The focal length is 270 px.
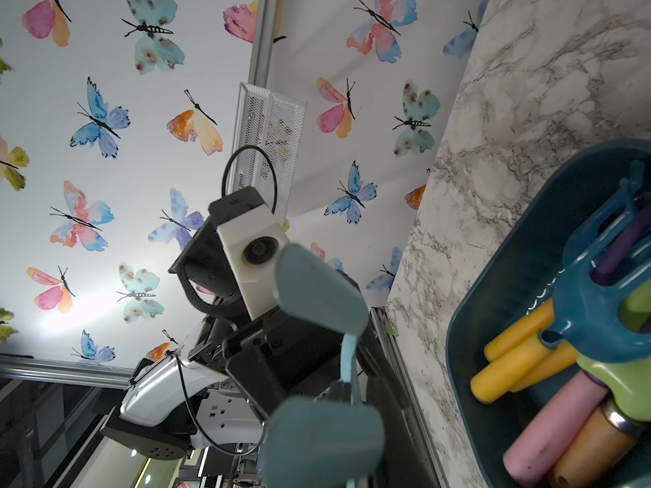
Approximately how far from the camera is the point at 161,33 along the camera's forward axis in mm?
560

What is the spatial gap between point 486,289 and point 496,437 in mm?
125

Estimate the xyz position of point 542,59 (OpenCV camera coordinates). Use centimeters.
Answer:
(26.9, -21.3, 31.1)

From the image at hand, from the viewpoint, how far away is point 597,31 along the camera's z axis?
24.7 cm

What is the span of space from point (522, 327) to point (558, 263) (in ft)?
0.216

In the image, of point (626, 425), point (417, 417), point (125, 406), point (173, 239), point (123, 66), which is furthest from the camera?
point (173, 239)

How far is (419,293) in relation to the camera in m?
0.515

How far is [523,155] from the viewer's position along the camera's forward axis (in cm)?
31.6

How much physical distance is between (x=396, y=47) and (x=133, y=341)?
0.934m

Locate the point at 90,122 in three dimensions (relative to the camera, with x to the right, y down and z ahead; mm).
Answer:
(-488, -238, 621)

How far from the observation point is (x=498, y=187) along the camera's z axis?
34.9 centimetres

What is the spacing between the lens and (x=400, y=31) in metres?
0.545

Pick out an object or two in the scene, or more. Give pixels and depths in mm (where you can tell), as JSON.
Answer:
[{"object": "storage box", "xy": [486, 305], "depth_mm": 275}, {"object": "rake", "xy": [349, 359]}]

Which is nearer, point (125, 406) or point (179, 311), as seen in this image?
point (125, 406)

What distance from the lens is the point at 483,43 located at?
445mm

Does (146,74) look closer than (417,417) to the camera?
No

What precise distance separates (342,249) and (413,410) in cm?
37.1

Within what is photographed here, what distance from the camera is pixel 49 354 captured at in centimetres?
77.3
